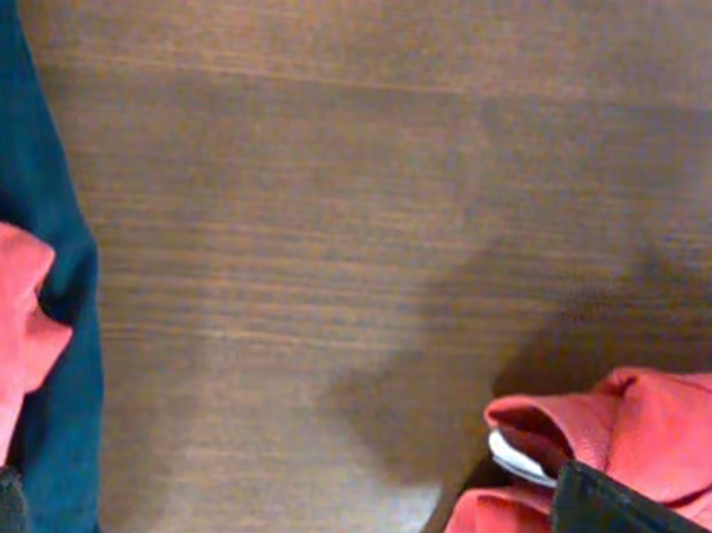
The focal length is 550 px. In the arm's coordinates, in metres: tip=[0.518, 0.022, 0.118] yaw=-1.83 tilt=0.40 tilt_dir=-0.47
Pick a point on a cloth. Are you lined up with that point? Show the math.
Cloth: pixel (711, 440)
Going straight down, the gripper lands at: (264, 364)
Offset right in the image ≈ 0.149 m
Offset up in the image ≈ -0.017 m
Image right, in the arm's axes = (cos(yaw), sin(yaw)) = (cos(-1.83), sin(-1.83)) = (-0.256, -0.967)
Image up, in the arm's axes = (-sin(yaw), cos(yaw)) = (0.967, -0.256)
Move = offset right × image right + offset up × image up = 0.149 × (-0.256, -0.967) + (-0.017) × (0.967, -0.256) = (-0.055, -0.140) m
Goal = tip + move = (0.518, 0.022) + (-0.055, -0.140) = (0.463, -0.118) m
Distance to move = √((-0.055)² + (-0.140)²) = 0.150 m
Lined up (within 0.02 m)? 0.150 ≥ 0.02, so no
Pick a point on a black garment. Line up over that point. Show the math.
Black garment: pixel (9, 157)
Going straight down, the gripper lands at: (264, 364)
Offset right in the image ≈ -0.081 m
Offset up in the image ≈ 0.073 m
Image right, in the arm's axes = (cos(yaw), sin(yaw)) = (cos(-1.83), sin(-1.83)) = (-0.256, -0.967)
Image up, in the arm's axes = (-sin(yaw), cos(yaw)) = (0.967, -0.256)
Move = offset right × image right + offset up × image up = -0.081 × (-0.256, -0.967) + 0.073 × (0.967, -0.256) = (0.091, 0.060) m
Goal = tip + move = (0.518, 0.022) + (0.091, 0.060) = (0.609, 0.082) m
Distance to move = √(0.091² + 0.060²) = 0.109 m
Lined up before the move (within 0.02 m)? 0.109 ≥ 0.02, so no
